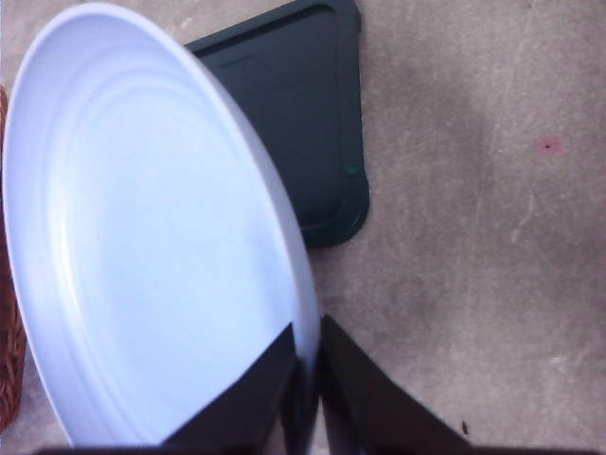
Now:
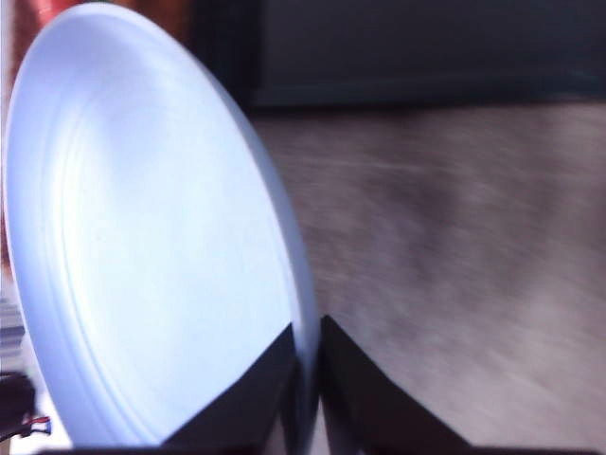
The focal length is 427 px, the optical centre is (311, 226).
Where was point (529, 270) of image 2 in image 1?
hidden
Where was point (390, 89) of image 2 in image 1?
hidden
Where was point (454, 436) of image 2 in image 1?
on the gripper
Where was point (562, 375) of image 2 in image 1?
hidden
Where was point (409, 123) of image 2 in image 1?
hidden
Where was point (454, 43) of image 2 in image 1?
hidden
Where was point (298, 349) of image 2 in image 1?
on the gripper
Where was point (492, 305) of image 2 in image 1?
hidden
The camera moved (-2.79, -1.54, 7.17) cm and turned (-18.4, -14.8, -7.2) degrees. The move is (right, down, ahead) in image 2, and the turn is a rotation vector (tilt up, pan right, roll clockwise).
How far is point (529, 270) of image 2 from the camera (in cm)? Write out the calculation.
Match in image 1: hidden, so can't triangulate
Depth by eye ≈ 15.9 cm
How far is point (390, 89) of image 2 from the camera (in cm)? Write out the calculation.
Match in image 1: hidden, so can't triangulate
Depth by eye ≈ 19.3 cm
